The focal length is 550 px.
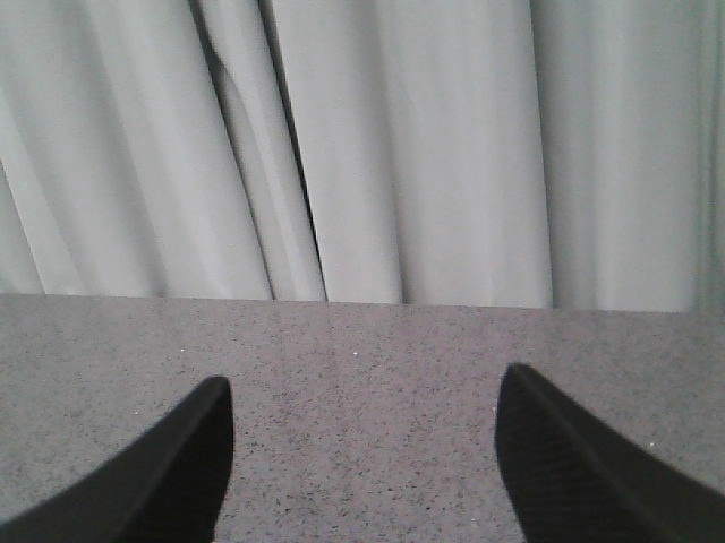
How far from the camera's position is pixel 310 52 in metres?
0.557

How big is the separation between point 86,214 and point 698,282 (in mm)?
719

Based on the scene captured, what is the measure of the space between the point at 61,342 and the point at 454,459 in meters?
0.503

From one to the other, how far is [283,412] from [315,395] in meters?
0.033

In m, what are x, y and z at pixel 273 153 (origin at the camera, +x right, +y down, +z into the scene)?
(-0.103, -0.117, 0.612)

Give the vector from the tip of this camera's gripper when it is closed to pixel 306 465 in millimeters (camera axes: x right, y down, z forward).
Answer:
(-47, 125, 307)

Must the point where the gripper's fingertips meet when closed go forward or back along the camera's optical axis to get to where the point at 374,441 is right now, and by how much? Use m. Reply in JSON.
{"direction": "forward", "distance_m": 0.322}

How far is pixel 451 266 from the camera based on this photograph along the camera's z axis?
0.626 metres

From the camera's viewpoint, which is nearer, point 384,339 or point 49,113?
point 384,339

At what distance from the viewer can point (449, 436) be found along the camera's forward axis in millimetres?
435

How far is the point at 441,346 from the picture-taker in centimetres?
55.3

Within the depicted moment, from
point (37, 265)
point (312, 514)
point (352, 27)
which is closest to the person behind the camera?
point (312, 514)

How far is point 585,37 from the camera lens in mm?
501

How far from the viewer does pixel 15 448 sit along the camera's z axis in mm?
491

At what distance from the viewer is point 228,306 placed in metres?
0.703

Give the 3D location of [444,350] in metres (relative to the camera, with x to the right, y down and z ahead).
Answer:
(0.077, 0.089, 0.547)

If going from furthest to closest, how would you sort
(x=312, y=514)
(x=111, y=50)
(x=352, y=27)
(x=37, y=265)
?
1. (x=37, y=265)
2. (x=111, y=50)
3. (x=352, y=27)
4. (x=312, y=514)

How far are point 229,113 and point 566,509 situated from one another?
61.9 centimetres

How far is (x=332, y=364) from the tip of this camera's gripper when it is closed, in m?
0.438

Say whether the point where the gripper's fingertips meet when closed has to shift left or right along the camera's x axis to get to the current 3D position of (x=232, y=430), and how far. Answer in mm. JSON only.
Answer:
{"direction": "left", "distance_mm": 27}

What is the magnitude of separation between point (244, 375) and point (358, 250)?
0.187 meters

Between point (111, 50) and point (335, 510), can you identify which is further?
point (111, 50)

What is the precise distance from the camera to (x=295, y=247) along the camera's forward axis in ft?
2.164

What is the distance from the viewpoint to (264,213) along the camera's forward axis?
26.31 inches

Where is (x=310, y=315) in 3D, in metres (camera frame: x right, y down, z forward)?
(-0.066, 0.065, 0.652)

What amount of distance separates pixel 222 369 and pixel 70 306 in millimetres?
331

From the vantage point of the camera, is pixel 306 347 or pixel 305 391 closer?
pixel 305 391
